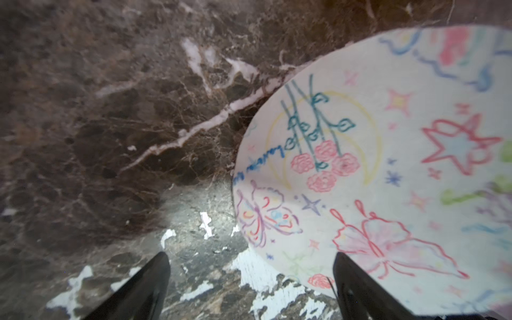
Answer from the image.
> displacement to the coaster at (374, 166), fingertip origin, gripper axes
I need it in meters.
right 0.062 m, up 0.044 m, forward 0.018 m
